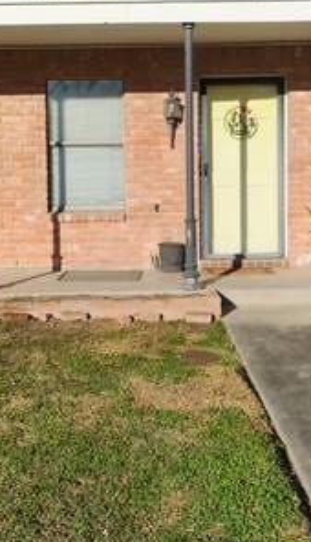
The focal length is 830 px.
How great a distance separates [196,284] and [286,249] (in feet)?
7.58

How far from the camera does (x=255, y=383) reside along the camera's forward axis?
20.5 feet

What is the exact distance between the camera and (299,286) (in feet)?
30.1

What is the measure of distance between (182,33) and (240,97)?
51.2 inches

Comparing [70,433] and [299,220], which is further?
[299,220]

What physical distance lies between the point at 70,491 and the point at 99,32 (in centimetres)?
615

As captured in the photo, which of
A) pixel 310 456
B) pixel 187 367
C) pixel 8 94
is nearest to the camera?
pixel 310 456

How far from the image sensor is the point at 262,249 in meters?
10.6

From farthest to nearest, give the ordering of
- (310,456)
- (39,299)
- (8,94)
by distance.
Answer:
(8,94) → (39,299) → (310,456)

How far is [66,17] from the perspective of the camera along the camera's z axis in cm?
848

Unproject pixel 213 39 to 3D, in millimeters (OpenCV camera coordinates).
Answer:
(698, -2803, 9953)

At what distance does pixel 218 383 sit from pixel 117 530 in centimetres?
236

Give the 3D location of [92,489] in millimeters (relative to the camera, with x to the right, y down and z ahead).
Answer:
(-333, 1133, 4391)

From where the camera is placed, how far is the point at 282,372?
6.55 m

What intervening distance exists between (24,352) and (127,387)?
1.29 metres

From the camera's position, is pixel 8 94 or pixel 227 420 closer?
pixel 227 420

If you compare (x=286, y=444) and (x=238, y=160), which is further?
(x=238, y=160)

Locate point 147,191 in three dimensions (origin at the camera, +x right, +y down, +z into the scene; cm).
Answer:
(-10, -99, 1026)

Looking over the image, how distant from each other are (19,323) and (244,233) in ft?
12.0

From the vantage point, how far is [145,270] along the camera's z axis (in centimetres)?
1005

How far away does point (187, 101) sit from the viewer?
8879 millimetres

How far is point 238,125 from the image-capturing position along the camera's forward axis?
10435mm

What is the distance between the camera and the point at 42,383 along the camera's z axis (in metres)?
6.15
